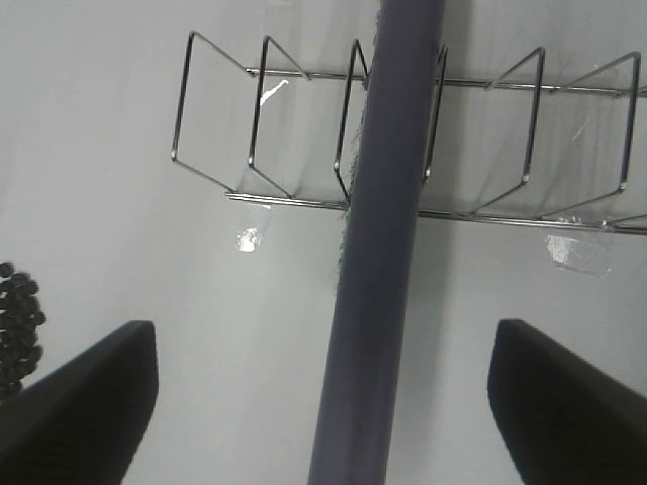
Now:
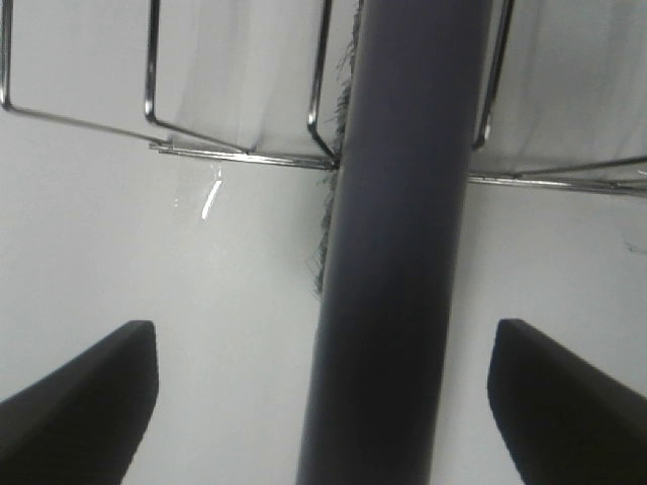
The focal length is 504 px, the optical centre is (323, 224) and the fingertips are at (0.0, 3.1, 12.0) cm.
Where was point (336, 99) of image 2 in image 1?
[350, 163]
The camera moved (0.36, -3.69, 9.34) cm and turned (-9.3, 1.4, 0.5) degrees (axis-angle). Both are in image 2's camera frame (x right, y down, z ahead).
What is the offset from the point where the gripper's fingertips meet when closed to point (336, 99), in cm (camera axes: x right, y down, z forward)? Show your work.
In image 1: (350, 163)
Lens distortion: small
Corrected for the turn = (350, 163) rotated by (9.3, -1.4, -0.5) degrees = (337, 77)
Parallax in y = 77 − 99 = -22 px
Pixels from centre = 77 − 224 = -147 px
Depth = (focal length × move down − pixels from centre × move ahead) / parallax = (504 × (-3.69) − (-147) × 9.34) / (-22) = (-1859.76 − (-1372.98)) / (-22) = -486.78 / (-22) = 22.1 cm
Right of the camera = (x − centre x) × depth / focal length = (336 − 323) × 22.1 / 504 = 0.6 cm
Down from the camera = (y − centre y) × depth / focal length = (99 − 224) × 22.1 / 504 = -5.5 cm
From the fingertips = (right, down, depth) − fingertips = (0.6, -5.5, 22.1) − (0.0, 3.1, 12.0) = (0.6, -8.6, 10.1) cm
Between the fingers? no
